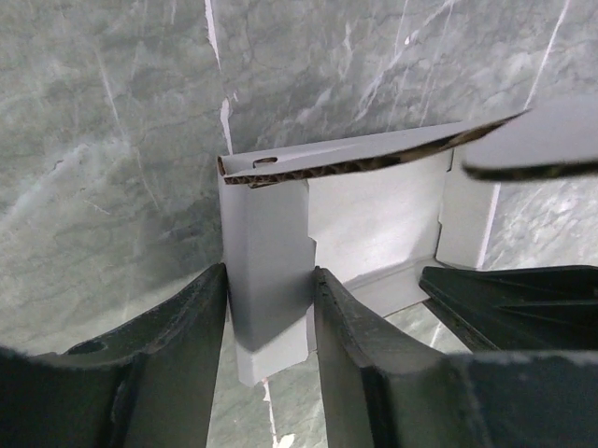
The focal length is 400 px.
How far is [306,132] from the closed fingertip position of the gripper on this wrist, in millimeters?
58

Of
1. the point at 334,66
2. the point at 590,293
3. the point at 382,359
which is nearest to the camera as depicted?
the point at 382,359

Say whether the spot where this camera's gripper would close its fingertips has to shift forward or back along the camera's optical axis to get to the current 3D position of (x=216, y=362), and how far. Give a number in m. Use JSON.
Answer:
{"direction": "back", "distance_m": 0.027}

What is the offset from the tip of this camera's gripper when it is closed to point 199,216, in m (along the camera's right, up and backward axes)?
(-0.027, 0.021, -0.001)

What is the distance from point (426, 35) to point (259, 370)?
0.502ft

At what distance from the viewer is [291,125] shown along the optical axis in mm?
156

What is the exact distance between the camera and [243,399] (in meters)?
0.196

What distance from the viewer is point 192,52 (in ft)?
0.422

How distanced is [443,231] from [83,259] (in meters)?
0.174

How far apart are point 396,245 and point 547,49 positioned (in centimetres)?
13.3

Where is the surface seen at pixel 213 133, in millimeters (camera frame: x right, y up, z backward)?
(-30, 32, -141)

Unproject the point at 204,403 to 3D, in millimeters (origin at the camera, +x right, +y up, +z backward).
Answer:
(-25, -48, -106)

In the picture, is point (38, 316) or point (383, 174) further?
point (383, 174)

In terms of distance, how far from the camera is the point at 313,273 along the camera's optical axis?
0.142m

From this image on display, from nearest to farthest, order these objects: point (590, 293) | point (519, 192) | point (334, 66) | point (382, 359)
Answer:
point (382, 359), point (334, 66), point (590, 293), point (519, 192)

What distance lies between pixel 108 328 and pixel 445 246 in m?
0.169

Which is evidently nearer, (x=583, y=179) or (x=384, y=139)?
(x=384, y=139)

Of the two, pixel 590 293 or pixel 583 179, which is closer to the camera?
pixel 590 293

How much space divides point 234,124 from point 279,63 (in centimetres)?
2.7

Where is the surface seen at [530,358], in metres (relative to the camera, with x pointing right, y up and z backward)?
(0.020, -0.011, -0.034)

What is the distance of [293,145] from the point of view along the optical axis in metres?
0.160

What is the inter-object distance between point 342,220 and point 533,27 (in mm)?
143

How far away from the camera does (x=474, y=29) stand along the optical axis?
0.611 feet

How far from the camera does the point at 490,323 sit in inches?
7.01

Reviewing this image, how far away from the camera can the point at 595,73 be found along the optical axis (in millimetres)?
250

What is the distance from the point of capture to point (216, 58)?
0.436ft

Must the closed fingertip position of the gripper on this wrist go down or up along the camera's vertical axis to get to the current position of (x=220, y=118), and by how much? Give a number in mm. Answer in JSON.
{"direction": "up", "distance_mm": 55}
